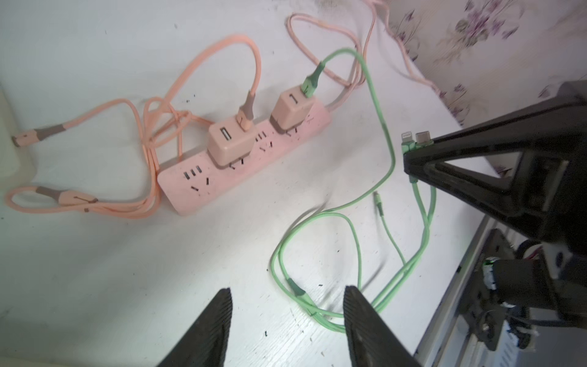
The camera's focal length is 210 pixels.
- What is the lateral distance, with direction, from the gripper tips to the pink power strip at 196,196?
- 9.1 cm left.
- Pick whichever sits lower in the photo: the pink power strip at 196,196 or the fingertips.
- The fingertips.
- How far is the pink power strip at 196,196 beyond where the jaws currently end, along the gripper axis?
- About 11.0 cm.
